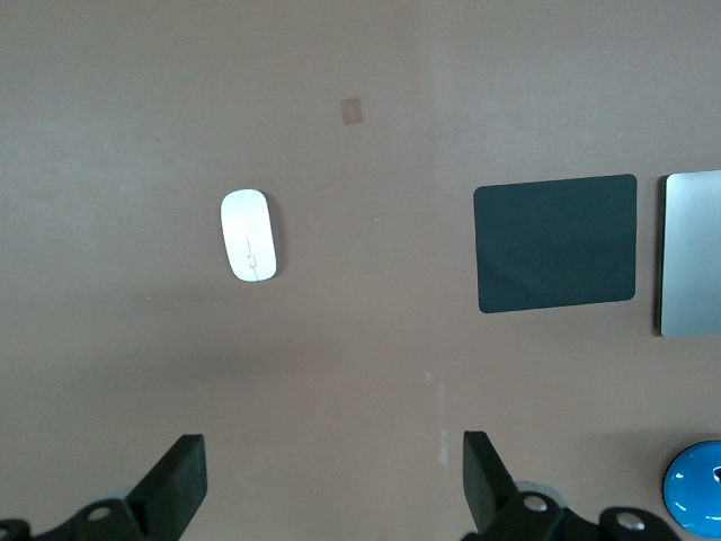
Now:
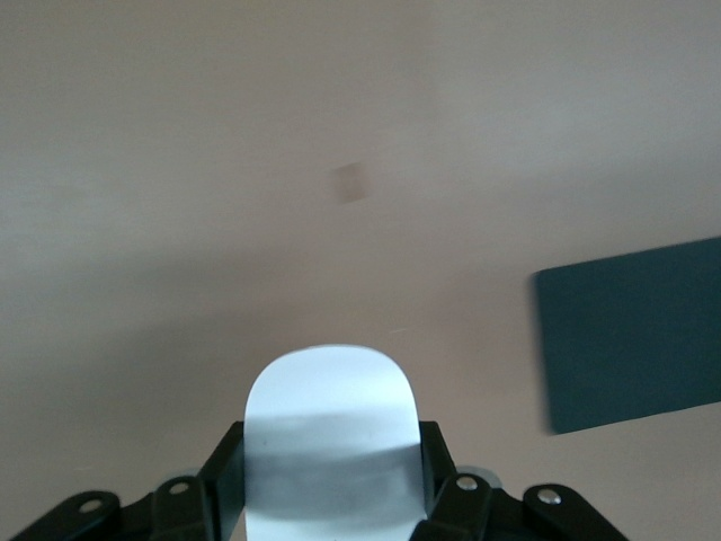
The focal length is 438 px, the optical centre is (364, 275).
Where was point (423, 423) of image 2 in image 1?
on the gripper
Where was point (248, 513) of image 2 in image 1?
on the gripper
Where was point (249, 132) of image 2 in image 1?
[285, 69]
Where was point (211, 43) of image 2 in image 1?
[265, 7]
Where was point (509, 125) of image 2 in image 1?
[463, 80]
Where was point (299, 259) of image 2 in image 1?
[310, 161]
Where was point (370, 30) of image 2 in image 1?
[371, 7]
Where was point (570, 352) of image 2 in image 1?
[499, 250]
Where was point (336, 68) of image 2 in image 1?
[347, 31]
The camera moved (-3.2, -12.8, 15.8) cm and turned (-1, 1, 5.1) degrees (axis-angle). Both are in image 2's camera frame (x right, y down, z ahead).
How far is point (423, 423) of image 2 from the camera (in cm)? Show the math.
Same point in image 1: it moves with the camera, so can't triangulate
Estimated depth ≈ 15.1 cm
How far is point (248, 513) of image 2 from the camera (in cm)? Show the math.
Same point in image 1: it moves with the camera, so can't triangulate
Estimated depth ≈ 14.3 cm
